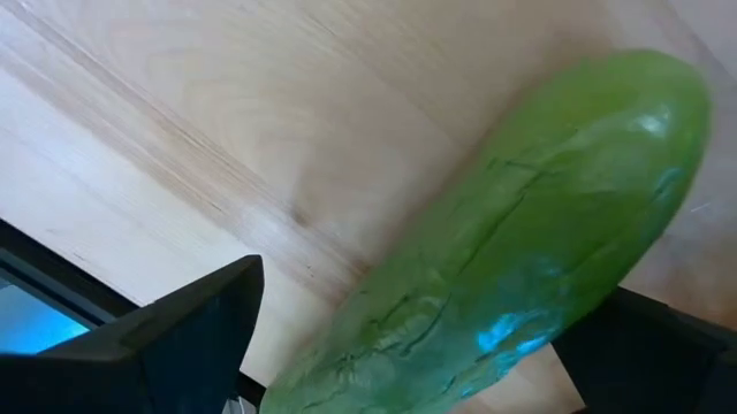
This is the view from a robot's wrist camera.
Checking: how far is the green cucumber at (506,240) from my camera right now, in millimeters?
70
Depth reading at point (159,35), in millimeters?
87
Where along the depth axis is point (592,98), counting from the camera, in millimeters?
64
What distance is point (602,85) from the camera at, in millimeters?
64
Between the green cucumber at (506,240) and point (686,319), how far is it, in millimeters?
32
